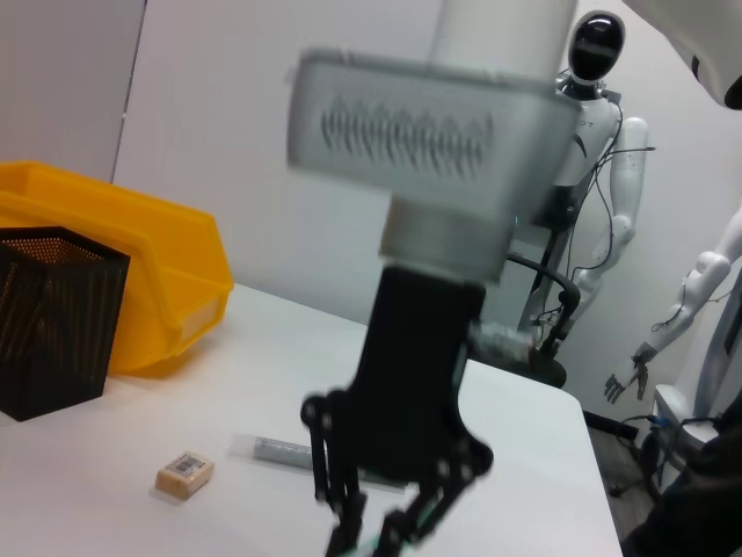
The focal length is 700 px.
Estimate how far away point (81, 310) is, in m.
0.474
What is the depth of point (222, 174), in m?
0.905
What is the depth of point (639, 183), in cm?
230.0
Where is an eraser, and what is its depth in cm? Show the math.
Location: (183, 476)
Edge pixels: (165, 491), (204, 458)
Apparent span = √((204 − 165)² + (491 − 458)²) = 51 px
Actual span ≈ 3.1 cm
Depth = focal length × actual span ÷ apparent span = 700 × 3.1 ÷ 51 = 42.5 cm
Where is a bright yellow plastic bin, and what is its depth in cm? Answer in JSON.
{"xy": [179, 281], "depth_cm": 66.1}
